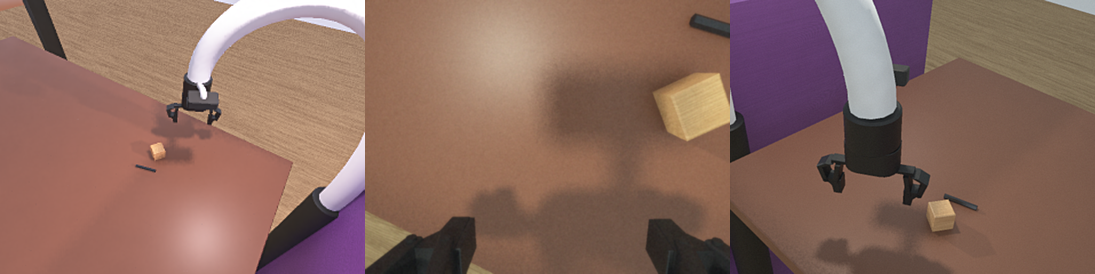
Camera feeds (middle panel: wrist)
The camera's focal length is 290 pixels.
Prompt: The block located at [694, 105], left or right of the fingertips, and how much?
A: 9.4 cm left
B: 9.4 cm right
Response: B: 9.4 cm right

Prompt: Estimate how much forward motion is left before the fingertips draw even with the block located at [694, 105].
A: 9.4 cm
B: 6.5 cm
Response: B: 6.5 cm

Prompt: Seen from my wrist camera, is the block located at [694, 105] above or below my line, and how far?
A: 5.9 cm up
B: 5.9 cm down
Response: A: 5.9 cm up

